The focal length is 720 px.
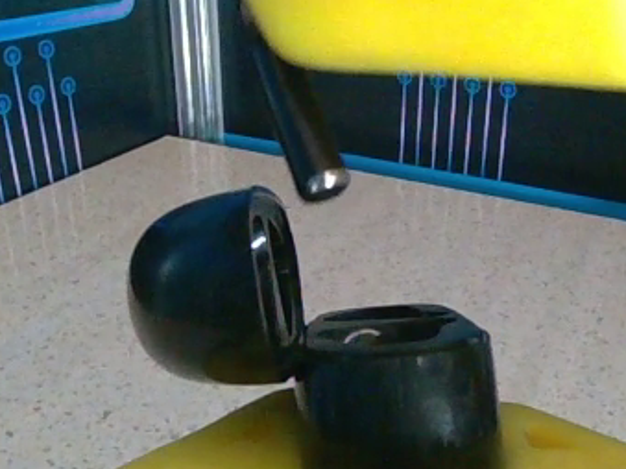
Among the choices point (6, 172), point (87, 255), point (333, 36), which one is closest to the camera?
point (333, 36)

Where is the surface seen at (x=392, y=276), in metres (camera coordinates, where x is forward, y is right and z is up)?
(0.539, 0.060, -0.030)

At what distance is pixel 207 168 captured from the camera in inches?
29.43

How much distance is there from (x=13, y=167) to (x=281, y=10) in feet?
2.192

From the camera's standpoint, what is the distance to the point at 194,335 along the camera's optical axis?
0.069 metres

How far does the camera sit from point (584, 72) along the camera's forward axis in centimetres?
5.9

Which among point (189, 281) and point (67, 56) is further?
point (67, 56)

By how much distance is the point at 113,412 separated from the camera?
16.19 inches

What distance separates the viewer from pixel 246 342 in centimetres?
6.8

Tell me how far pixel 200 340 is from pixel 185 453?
0.014m

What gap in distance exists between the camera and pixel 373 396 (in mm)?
63

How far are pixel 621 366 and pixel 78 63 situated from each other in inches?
22.11

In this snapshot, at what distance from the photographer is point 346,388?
6.5 centimetres

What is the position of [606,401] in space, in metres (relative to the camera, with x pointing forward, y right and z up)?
(0.399, 0.167, -0.095)

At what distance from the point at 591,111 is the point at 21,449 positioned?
21.09 inches

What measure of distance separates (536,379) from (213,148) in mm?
484

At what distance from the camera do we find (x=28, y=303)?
1.693 ft

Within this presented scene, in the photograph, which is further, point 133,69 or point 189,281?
point 133,69

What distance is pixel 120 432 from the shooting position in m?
0.396

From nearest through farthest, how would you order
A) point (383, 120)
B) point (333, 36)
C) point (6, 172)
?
point (333, 36)
point (6, 172)
point (383, 120)

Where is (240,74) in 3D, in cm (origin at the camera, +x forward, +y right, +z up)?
(83.5, -8.2, 18.5)

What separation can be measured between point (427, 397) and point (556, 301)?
464 mm

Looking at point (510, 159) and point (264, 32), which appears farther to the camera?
point (510, 159)
